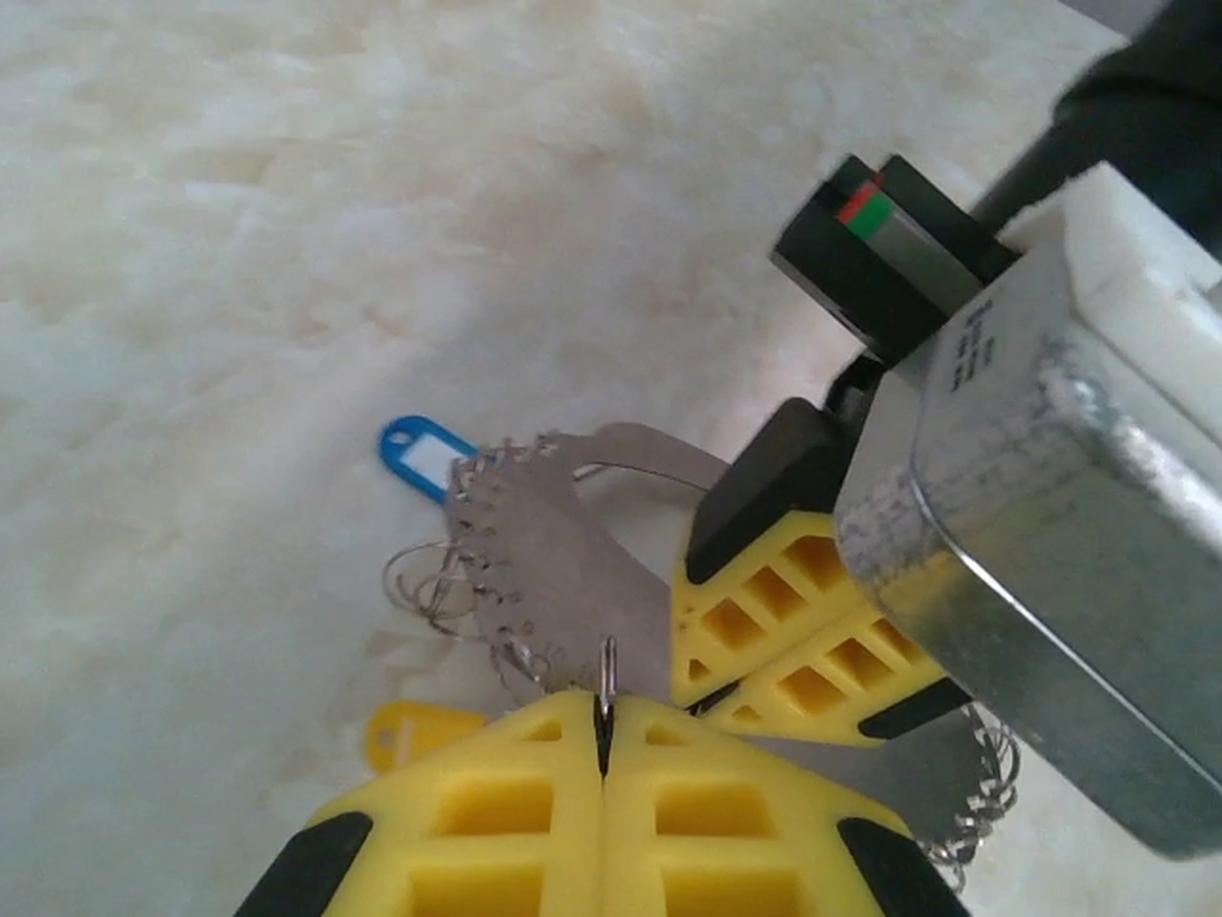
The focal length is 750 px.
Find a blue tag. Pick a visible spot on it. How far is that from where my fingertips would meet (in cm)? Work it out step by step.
Where the fingertips would meet: at (604, 739), depth ≈ 9.4 cm
Blue tag: at (421, 459), depth ≈ 24.0 cm
Forward = object depth − fingertip depth = 24.0 − 9.4 = 14.6 cm
Right of the fingertips ≈ -5.7 cm
Down from the fingertips ≈ -3.6 cm
Distance = √(forward² + right² + down²) = √(14.6² + (-5.7)² + (-3.6)²) = 16.1 cm
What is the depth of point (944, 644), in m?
0.062
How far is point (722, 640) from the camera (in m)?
0.142
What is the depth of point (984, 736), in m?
0.203
